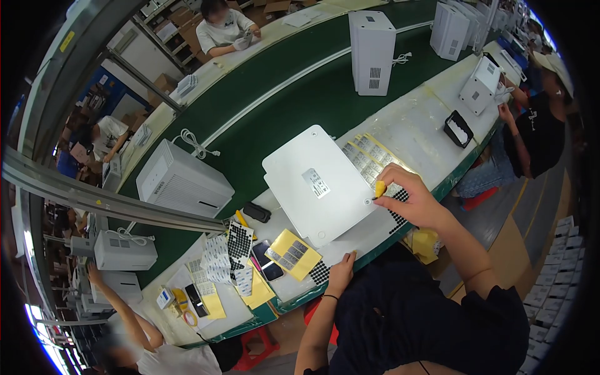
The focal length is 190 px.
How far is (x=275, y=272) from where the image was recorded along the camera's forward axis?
2.096 ft

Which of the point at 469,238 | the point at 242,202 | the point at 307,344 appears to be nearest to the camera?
the point at 469,238

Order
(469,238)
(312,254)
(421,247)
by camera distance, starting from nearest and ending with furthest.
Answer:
(469,238) → (312,254) → (421,247)

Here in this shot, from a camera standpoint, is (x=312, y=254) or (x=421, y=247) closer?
(x=312, y=254)

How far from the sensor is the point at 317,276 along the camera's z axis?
611mm

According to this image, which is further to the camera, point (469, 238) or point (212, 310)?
point (212, 310)

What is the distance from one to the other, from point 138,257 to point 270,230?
0.733 meters

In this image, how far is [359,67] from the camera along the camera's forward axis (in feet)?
1.967

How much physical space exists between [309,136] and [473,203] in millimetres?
1537

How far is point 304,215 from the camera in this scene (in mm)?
319

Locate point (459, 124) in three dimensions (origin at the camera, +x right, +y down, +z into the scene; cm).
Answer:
(71.6, -30.8, 58.6)

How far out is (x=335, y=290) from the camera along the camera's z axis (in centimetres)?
50.3

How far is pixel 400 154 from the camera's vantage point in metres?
0.652

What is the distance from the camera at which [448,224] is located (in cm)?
23.6

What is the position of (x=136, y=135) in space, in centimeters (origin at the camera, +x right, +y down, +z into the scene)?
(-125.5, -44.9, 106.1)

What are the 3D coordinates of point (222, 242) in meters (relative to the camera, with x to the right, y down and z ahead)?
(-0.301, 0.197, 0.710)

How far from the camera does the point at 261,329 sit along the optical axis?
122.6 cm

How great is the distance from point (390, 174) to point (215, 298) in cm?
77.2

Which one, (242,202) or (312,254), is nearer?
(312,254)

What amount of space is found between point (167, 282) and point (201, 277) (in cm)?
25.8

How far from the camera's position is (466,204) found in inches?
41.74

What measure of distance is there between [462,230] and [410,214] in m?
0.120

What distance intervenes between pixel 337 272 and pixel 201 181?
55.7 cm
